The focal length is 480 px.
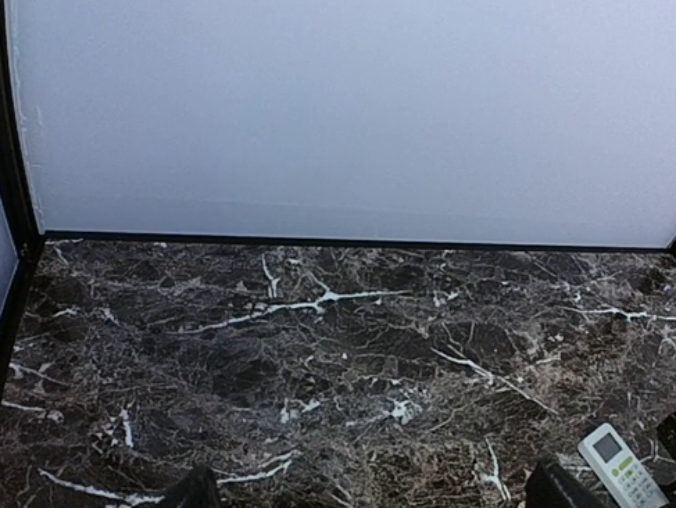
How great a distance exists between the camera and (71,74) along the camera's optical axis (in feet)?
1.39

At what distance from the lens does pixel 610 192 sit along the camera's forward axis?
70.5 centimetres

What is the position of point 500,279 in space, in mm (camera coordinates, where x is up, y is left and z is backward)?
(-37, -229, -648)

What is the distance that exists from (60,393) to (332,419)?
26.4 cm

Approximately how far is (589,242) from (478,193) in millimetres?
301

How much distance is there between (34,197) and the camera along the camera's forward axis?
1.678 feet

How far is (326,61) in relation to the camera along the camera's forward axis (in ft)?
1.57

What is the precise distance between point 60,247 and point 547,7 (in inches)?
25.55

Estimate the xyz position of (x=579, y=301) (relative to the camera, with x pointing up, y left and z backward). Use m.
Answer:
(-0.074, -0.359, -0.647)

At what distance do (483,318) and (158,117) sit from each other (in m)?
0.46

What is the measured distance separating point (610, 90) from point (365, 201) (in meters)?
0.38

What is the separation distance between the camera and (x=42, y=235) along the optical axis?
0.53 metres

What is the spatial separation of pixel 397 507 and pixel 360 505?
34mm

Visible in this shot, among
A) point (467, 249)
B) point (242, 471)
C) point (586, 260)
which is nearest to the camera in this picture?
point (242, 471)

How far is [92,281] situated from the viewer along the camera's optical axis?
49.4cm

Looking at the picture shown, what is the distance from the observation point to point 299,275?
0.57 m

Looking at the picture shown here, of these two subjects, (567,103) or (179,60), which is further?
(567,103)

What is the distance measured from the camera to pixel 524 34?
1.608 feet

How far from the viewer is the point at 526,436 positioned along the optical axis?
0.46m

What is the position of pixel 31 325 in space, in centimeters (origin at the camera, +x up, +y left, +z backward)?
(-7.7, 32.5, -43.0)

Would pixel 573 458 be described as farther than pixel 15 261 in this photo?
No

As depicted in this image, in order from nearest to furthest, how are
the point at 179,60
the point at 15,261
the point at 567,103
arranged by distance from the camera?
the point at 179,60, the point at 15,261, the point at 567,103

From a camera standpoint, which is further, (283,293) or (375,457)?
(283,293)
